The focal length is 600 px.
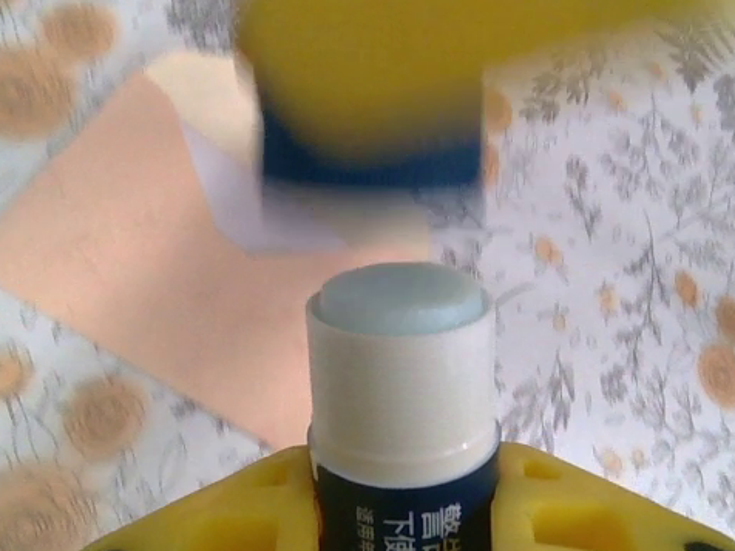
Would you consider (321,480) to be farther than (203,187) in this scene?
No

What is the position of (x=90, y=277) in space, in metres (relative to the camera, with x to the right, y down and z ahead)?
(-0.111, 0.001, 0.244)

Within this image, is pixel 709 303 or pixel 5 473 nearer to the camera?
pixel 5 473

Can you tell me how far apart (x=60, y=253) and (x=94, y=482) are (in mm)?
89

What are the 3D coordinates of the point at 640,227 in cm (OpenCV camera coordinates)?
(17.0, -3.0, 36.7)

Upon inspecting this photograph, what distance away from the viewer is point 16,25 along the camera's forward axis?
266mm

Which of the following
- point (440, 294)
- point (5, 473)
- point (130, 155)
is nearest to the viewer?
point (440, 294)

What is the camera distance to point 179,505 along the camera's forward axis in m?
0.075

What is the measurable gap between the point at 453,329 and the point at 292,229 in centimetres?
22.5

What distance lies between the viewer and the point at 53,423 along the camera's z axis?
22.5cm

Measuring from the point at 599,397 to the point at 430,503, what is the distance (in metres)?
0.278

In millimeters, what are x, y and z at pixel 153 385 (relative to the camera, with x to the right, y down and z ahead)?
(-84, 43, 241)

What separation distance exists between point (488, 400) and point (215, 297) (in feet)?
0.672

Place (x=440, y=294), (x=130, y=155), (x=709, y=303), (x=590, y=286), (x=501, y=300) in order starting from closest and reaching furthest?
(x=440, y=294)
(x=130, y=155)
(x=501, y=300)
(x=590, y=286)
(x=709, y=303)

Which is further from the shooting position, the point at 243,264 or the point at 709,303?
the point at 709,303

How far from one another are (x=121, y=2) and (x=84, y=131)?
0.242 ft

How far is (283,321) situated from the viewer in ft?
0.870

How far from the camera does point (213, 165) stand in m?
0.277

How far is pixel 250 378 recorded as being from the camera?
0.253m

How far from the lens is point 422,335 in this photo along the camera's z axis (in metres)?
0.062

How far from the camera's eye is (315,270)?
27.9 cm

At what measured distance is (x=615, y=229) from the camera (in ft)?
1.177

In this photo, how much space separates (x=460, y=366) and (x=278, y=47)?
0.119 ft
